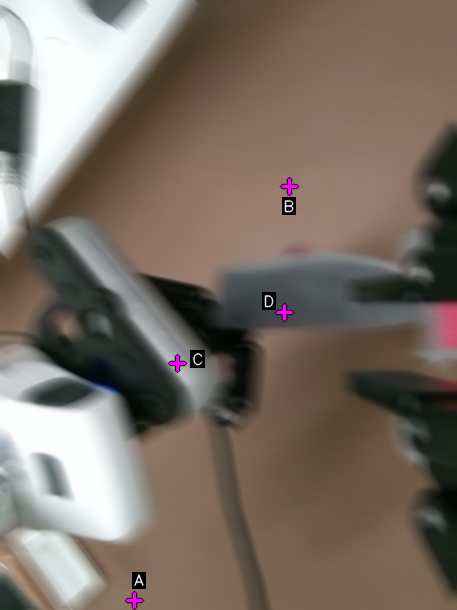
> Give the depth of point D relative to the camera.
0.298 m
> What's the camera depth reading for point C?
0.225 m
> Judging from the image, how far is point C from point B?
0.442 m
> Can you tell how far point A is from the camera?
0.791 m
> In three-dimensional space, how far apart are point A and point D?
0.714 m
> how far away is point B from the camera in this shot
0.618 m
